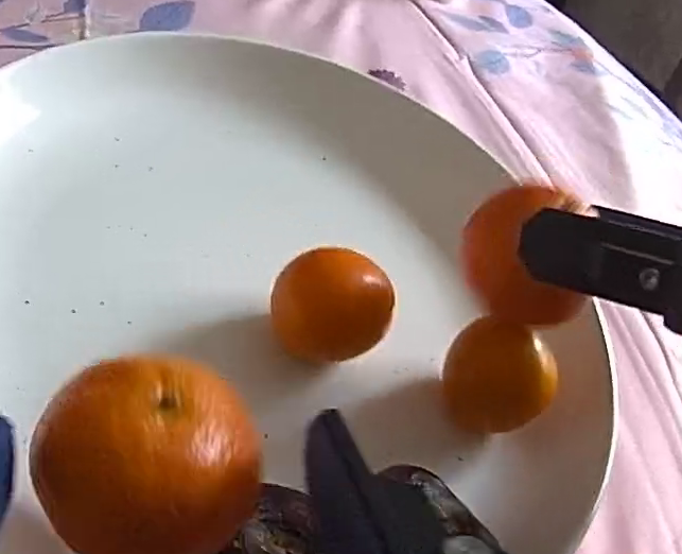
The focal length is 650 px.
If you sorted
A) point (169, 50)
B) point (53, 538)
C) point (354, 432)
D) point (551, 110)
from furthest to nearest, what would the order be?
point (551, 110), point (169, 50), point (354, 432), point (53, 538)

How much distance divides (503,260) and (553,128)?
264mm

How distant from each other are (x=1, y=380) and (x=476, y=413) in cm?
14.4

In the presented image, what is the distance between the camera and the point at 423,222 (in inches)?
11.09

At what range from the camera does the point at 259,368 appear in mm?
207

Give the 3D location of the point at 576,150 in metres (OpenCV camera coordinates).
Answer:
(0.155, -0.078, 0.397)

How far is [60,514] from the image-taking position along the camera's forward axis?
9.5cm

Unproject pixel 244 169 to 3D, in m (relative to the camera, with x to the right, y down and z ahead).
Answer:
(-0.039, -0.045, 0.267)

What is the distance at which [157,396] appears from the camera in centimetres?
10.0

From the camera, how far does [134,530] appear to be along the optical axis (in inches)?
3.67

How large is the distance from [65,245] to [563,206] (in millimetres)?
161

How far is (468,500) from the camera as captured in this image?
198mm

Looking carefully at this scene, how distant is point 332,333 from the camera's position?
19.4 centimetres

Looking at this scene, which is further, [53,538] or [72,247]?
[72,247]

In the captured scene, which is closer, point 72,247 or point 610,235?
point 610,235

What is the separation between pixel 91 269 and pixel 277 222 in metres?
0.077

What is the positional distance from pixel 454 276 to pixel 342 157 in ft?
0.239

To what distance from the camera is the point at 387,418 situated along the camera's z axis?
0.212 meters

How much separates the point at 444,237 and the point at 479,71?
20.5 centimetres

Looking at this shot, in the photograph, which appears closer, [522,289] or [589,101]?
[522,289]

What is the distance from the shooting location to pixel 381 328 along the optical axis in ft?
0.657

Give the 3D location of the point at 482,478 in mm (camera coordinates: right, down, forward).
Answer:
(49, 64, 205)

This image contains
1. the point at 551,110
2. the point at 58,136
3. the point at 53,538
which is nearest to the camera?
the point at 53,538
